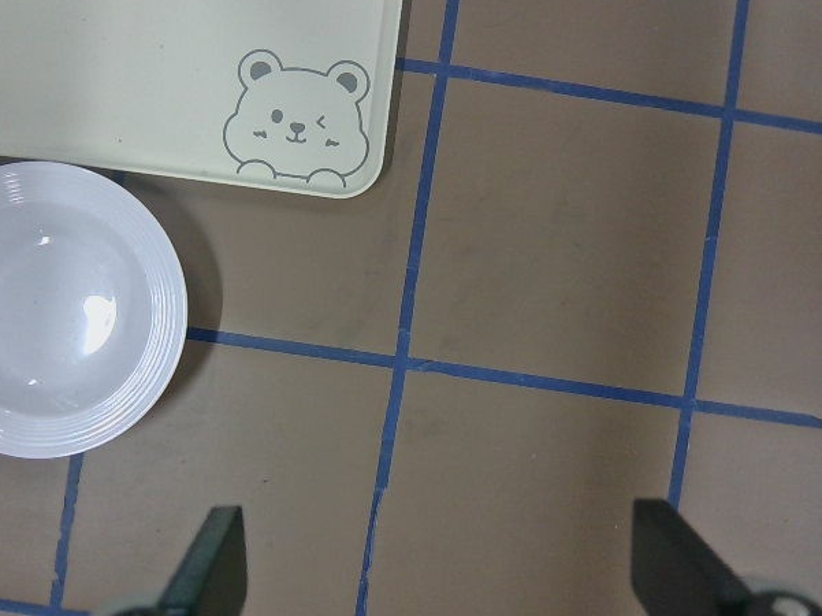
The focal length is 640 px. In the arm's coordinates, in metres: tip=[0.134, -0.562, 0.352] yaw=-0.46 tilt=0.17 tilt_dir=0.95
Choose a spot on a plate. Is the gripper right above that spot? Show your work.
Plate: at (49, 310)
Where the gripper would land: (393, 384)
Offset right in the image ≈ -0.270 m
Offset up in the image ≈ 0.066 m
Image right, in the arm's axes = (cos(yaw), sin(yaw)) = (cos(-0.46), sin(-0.46)) = (0.896, -0.444)
Image up, in the arm's axes = (-sin(yaw), cos(yaw)) = (0.444, 0.896)
Move = offset right × image right + offset up × image up = -0.270 × (0.896, -0.444) + 0.066 × (0.444, 0.896) = (-0.213, 0.179) m
Goal = tip + move = (0.134, -0.562) + (-0.213, 0.179) = (-0.079, -0.383) m
Length of the move = √((-0.213)² + 0.179²) = 0.278 m
Lined up (within 0.02 m)? 0.278 ≥ 0.02, so no
